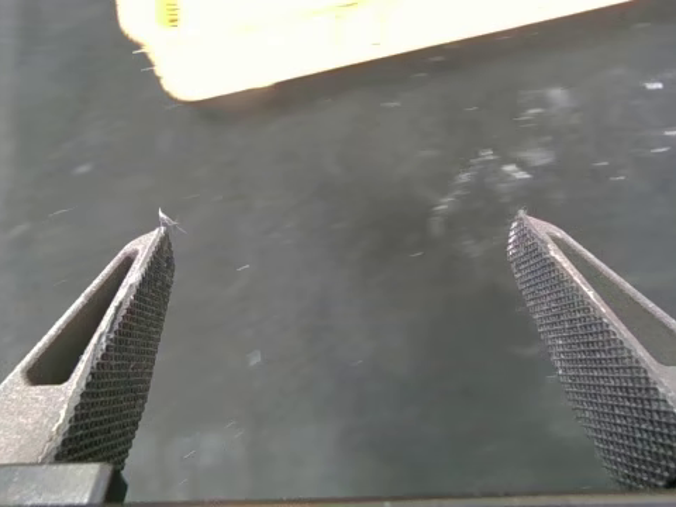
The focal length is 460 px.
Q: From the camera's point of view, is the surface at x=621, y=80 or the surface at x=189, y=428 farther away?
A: the surface at x=621, y=80
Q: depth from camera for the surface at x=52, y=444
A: 66mm
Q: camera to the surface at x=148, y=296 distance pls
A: 106mm
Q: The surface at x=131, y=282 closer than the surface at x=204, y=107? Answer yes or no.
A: yes
